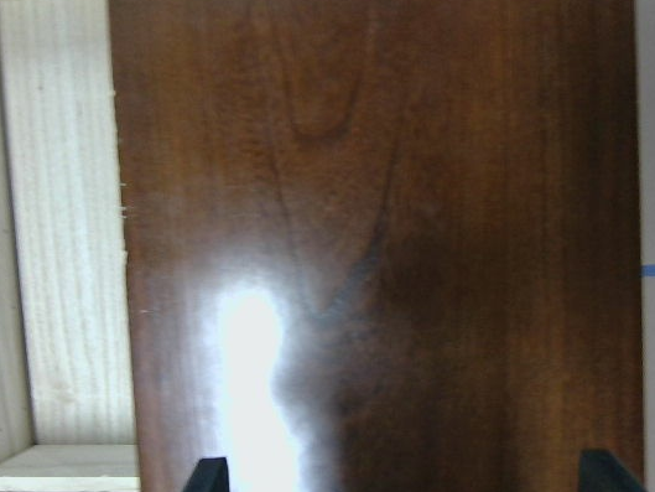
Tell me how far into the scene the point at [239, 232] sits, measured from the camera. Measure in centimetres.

23.8 centimetres.

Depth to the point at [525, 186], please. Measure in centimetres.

22.4 centimetres.

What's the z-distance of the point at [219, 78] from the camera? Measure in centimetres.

23.4 centimetres.

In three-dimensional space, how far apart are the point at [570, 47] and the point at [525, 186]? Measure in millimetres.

56 millimetres.

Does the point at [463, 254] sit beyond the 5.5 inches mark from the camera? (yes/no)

Yes.

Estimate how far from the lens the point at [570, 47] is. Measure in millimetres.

220 millimetres.

